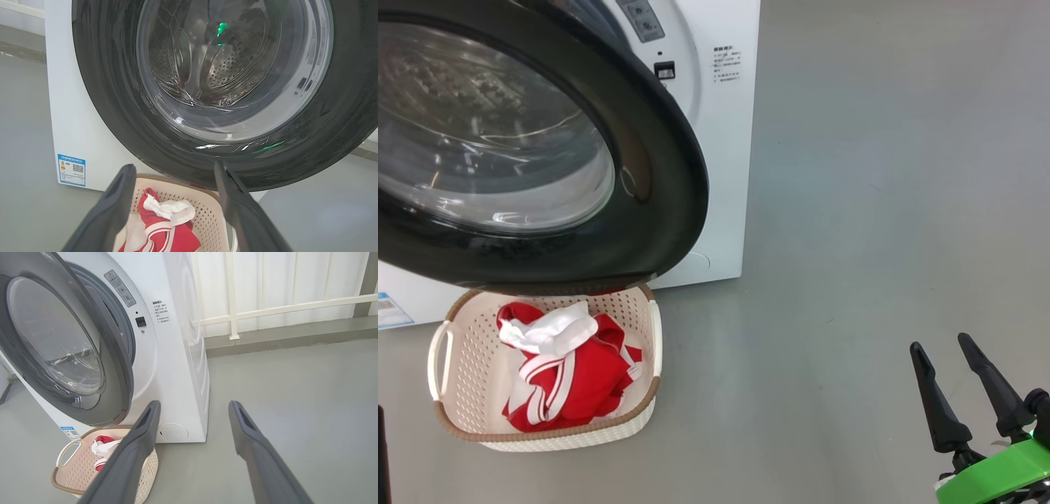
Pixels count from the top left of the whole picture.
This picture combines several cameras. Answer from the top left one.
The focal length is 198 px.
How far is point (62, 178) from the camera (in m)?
0.52
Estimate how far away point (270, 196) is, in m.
0.77
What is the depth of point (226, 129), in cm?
42.0
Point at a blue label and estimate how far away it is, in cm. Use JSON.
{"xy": [72, 169], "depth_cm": 49.7}
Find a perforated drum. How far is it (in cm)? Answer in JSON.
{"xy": [231, 67], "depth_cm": 38.2}
